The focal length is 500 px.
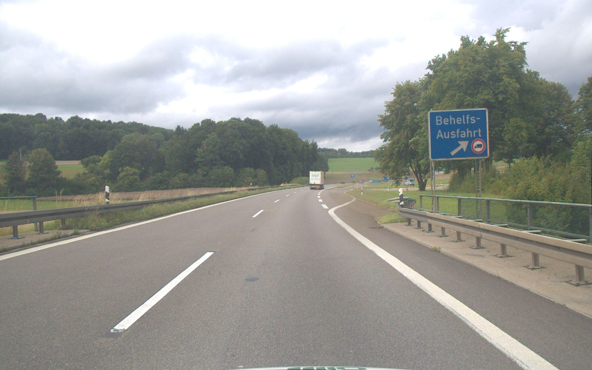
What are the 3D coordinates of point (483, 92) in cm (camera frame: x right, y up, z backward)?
(1554, 721, -4228)

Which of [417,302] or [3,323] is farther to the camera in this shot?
[417,302]

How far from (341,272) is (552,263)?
3.71m

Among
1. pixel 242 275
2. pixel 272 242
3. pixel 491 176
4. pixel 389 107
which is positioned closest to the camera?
pixel 242 275

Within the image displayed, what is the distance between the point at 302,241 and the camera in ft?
43.8

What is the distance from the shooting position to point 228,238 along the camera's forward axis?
13803 mm

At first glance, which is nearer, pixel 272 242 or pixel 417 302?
pixel 417 302

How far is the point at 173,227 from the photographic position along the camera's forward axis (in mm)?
17009

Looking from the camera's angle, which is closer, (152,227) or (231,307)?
(231,307)

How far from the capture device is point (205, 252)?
10741 millimetres

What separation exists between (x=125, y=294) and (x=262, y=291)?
6.08 feet

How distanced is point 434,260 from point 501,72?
121 feet

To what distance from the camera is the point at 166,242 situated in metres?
12.7

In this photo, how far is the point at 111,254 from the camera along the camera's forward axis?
1024 centimetres

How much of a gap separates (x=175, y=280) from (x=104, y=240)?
20.6ft

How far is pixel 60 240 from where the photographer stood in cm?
1259

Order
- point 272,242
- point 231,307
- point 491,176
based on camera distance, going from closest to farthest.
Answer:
point 231,307
point 272,242
point 491,176

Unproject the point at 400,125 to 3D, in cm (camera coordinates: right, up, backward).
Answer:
(1445, 782, -7223)

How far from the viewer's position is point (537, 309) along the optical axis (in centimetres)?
616

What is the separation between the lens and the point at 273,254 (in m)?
10.9

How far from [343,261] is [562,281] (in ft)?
12.8

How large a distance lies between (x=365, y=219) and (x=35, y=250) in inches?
544

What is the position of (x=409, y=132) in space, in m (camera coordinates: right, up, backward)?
(15.32, 6.71, -70.20)
